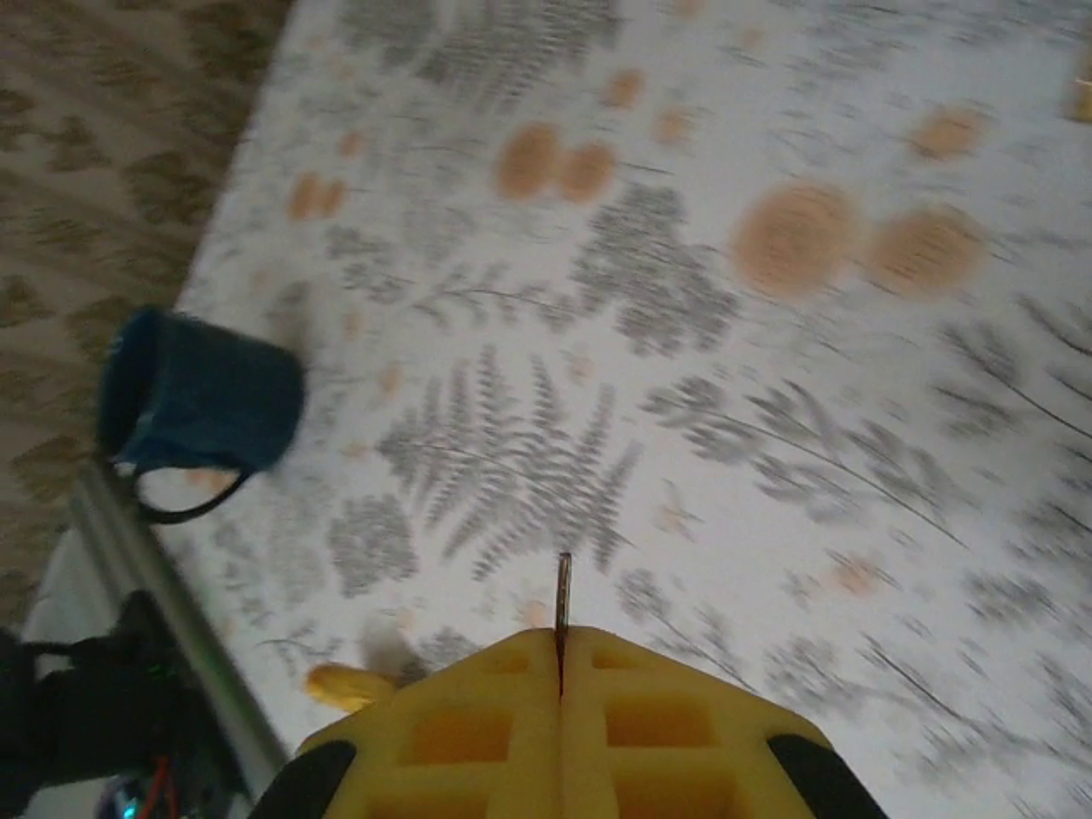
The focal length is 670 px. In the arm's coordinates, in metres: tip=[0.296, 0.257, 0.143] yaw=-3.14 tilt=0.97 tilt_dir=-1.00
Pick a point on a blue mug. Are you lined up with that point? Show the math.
Blue mug: pixel (193, 410)
Spot straight below the gripper: (838, 643)
Offset right in the picture ≈ -0.289 m
Offset up in the picture ≈ 0.118 m
Picture right, in the arm's axes = (cos(yaw), sin(yaw)) = (cos(-3.14), sin(-3.14)) = (-1.000, -0.002)
Picture up, in the arm's axes = (-sin(yaw), cos(yaw)) = (0.002, -1.000)
Move = offset right · picture right + offset up · picture up = -0.289 · (-1.000, -0.002) + 0.118 · (0.002, -1.000) = (0.289, -0.117) m
Goal = tip + move = (0.296, 0.257) + (0.289, -0.117) = (0.585, 0.140) m
Distance to move = √(0.289² + (-0.117)²) = 0.312 m
Lined up (within 0.02 m)? 0.312 ≥ 0.02, so no
